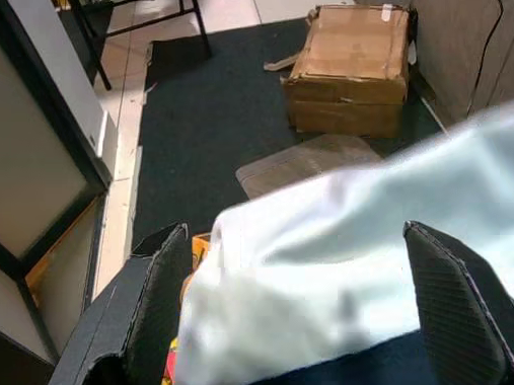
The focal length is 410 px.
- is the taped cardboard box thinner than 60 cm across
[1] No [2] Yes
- 2
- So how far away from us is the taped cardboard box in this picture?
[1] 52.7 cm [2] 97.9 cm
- 2
